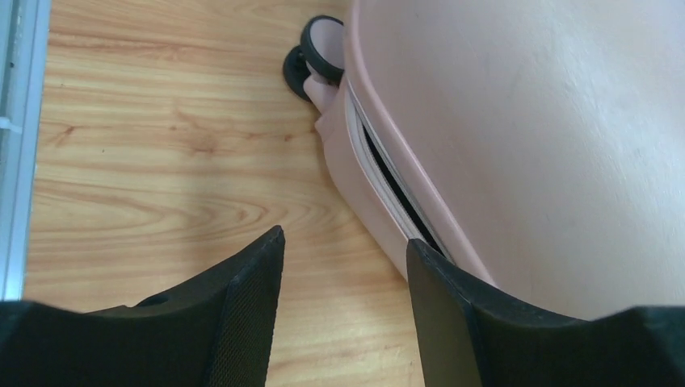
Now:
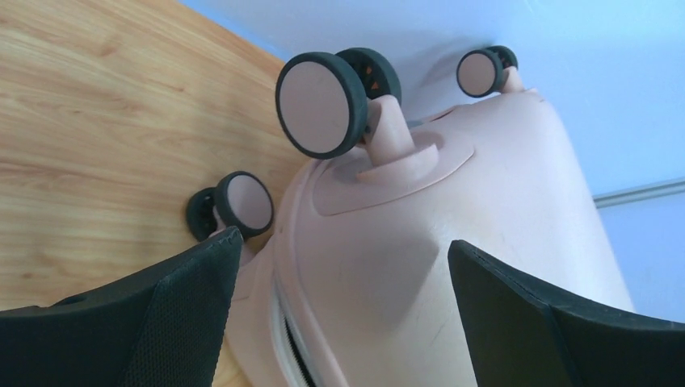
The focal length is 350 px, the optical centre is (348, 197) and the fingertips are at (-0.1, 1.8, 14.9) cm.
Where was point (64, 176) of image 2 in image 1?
[183, 48]
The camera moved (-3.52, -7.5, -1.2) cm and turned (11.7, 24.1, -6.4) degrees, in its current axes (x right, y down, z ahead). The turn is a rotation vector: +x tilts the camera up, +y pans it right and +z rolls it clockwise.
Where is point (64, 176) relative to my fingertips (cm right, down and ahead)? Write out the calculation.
Same point in image 1: (183, 48)
Lens distortion: small
Without the rotation = (183, 48) rotated by (-11.7, -24.1, 6.4) degrees = (-9, 61)
Parallax in y = 61 - 176 = -115 px
Pixels from centre = 61 - 197 = -136 px
Depth = (focal length × move down - pixels from centre × move ahead) / parallax = (350 × (-7.5) - (-136) × (-1.2)) / (-115) = (-2625 - 163.2) / (-115) = -2788.2 / (-115) = 24.2 cm
Right of the camera ≈ -20.0 cm
Down from the camera ≈ -1.5 cm
Offset = (right, down, depth) - fingertips = (-20.0, -1.5, 24.2) - (-0.1, 1.8, 14.9) = (-19.9, -3.3, 9.3) cm
Between the fingers? no
